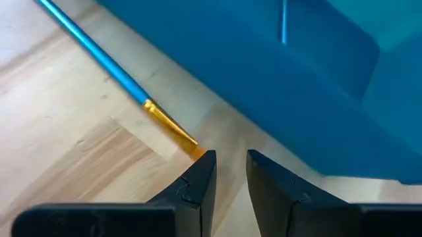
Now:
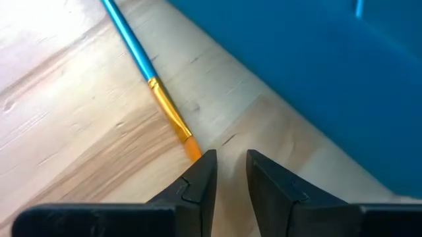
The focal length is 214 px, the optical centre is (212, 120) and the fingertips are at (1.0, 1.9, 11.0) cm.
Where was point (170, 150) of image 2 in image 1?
[138, 161]
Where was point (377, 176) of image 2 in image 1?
[309, 162]
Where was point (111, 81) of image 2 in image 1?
[67, 99]
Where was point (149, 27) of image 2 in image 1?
[109, 41]
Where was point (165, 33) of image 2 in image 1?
[122, 49]
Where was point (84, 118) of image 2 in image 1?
[40, 139]
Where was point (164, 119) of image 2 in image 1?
[128, 133]
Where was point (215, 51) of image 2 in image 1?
[171, 67]
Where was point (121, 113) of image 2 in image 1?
[81, 131]
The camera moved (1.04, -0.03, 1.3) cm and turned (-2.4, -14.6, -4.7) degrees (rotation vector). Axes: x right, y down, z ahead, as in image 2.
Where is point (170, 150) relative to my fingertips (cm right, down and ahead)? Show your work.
Match in image 1: (138, 161)
Lens distortion: small
Without the rotation = (138, 161) rotated by (2.4, 14.6, 4.7) degrees = (193, 146)
Disparity in x = 193 - 170 = 23 px
Pixels from centre = 193 - 212 = -19 px
Depth = (focal length * move right - pixels from centre * move ahead) / disparity = (214 * 1.04 - (-19) * 1.3) / 23 = (222.56 - (-24.7)) / 23 = 247.26 / 23 = 10.8 cm
Right of the camera = (x - centre x) * depth / focal length = (170 - 212) * 10.8 / 214 = -2.1 cm
Down from the camera = (y - centre y) * depth / focal length = (150 - 120) * 10.8 / 214 = 1.5 cm
From the fingertips = (right, down, depth) - fingertips = (-2.1, 1.5, 10.8) - (1.0, 1.9, 11.0) = (-3.1, -0.4, -0.2) cm
Would closing now pinch that exact spot? maybe
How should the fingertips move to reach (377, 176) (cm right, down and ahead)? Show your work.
Match in image 1: (309, 162)
Lens distortion: small
Without the rotation = (309, 162) rotated by (2.4, 14.6, 4.7) degrees = (379, 170)
Disparity in y = 170 - 176 = -6 px, too small to triangulate
Depth by eye: about 11.1 cm
Right of the camera = (x - centre x) * depth / focal length = (377 - 212) * 11.1 / 214 = 8.6 cm
Down from the camera = (y - centre y) * depth / focal length = (176 - 120) * 11.1 / 214 = 2.9 cm
From the fingertips = (right, down, depth) - fingertips = (8.6, 2.9, 11.1) - (1.0, 1.9, 11.0) = (7.6, 1.0, 0.1) cm
Would closing now pinch that exact spot? no
